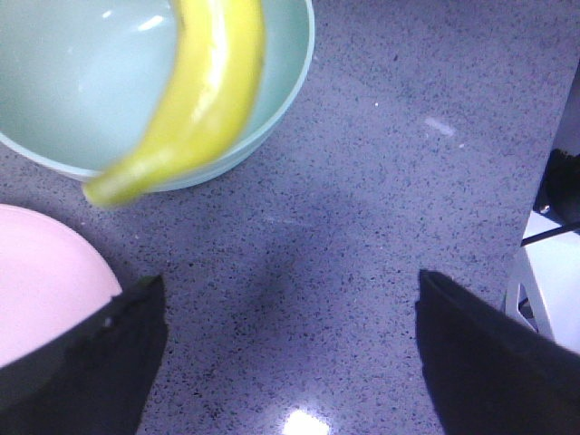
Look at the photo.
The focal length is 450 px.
For the shortest reach from an image edge to the shallow round pale-pink plate at pixel x=57, y=280, should the arm enter from the right or left edge? -> Left
Turning the image 90 degrees counterclockwise, in which half would the green bowl at pixel x=85, y=65 land, bottom or top? -> Bottom
